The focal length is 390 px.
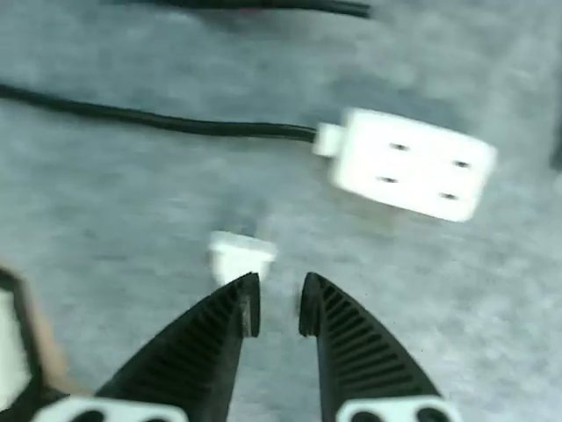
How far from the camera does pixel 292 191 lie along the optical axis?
0.159 m

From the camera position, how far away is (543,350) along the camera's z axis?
178mm

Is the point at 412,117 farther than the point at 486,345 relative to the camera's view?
No

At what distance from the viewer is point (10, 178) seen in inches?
6.31

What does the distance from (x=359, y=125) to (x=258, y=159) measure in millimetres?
43

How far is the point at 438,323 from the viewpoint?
0.574 ft

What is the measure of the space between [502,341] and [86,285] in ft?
0.610

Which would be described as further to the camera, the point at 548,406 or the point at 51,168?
the point at 548,406

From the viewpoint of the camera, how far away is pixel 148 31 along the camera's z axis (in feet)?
0.464

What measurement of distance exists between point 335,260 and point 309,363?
2.13 inches

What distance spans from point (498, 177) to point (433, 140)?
0.041m

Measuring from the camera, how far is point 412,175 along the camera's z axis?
135mm

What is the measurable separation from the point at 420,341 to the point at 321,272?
0.182 ft

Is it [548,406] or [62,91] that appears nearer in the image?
[62,91]

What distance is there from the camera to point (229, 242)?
0.548 ft

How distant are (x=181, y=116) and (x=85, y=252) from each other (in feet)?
0.242

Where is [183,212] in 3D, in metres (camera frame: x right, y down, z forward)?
(-0.044, 0.000, 0.163)

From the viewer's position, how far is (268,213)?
6.38 inches

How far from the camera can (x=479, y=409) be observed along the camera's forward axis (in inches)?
7.42

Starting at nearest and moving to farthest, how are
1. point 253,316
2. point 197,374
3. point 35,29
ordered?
point 197,374 < point 253,316 < point 35,29

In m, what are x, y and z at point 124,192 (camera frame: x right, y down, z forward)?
(-0.068, -0.008, 0.161)

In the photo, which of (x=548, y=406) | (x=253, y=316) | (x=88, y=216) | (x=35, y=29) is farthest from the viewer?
(x=548, y=406)

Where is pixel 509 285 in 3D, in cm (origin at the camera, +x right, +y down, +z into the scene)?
(9.2, 3.1, 16.8)
